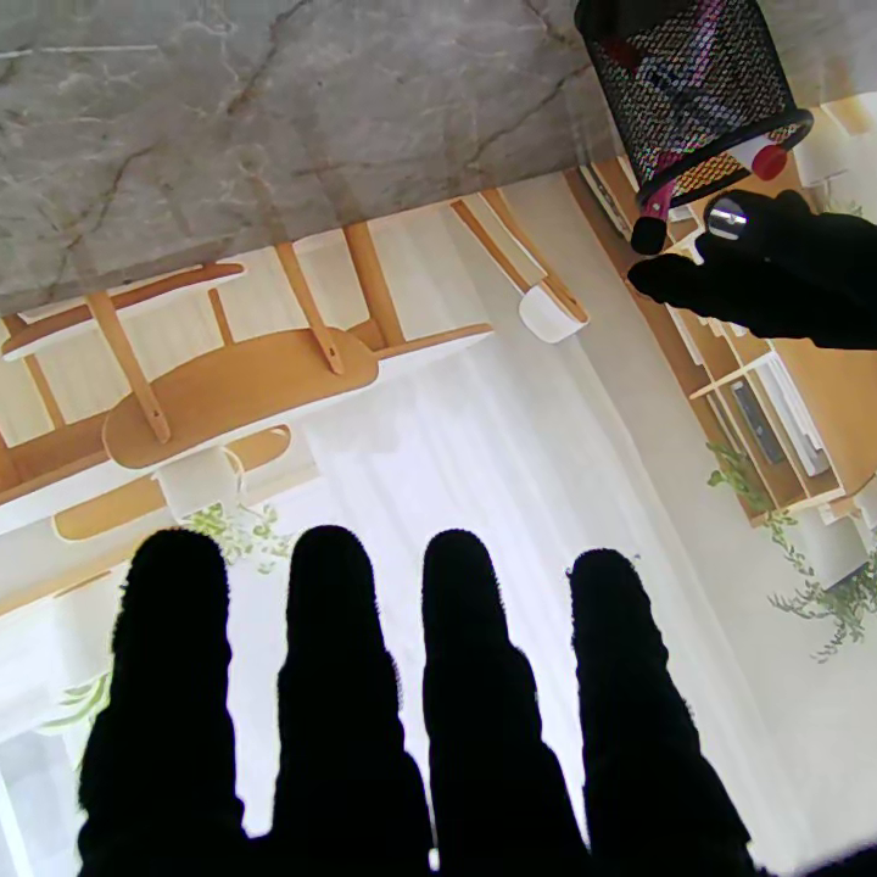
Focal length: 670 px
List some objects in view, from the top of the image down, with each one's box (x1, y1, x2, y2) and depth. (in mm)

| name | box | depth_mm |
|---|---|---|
| black mesh pen holder | [575, 0, 812, 222] | 310 |
| pink pen | [631, 152, 680, 256] | 337 |

